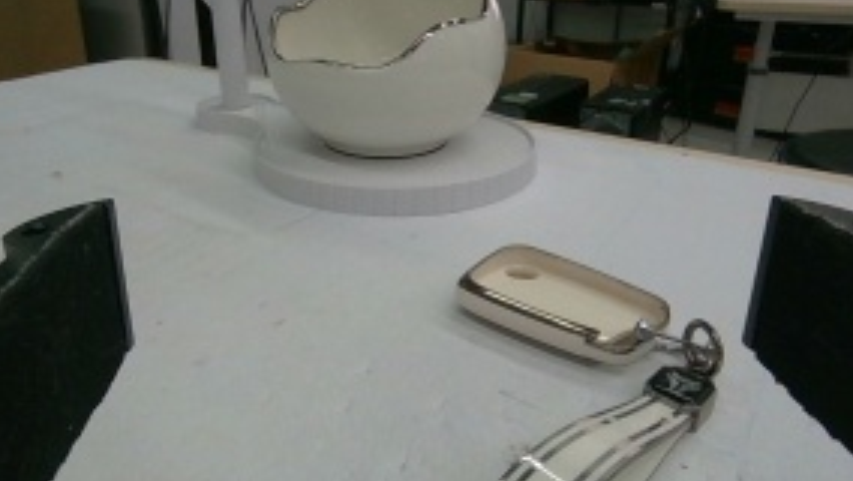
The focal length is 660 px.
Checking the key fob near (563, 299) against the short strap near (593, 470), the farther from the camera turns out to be the key fob.
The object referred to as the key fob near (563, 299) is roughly 6.5 cm long.
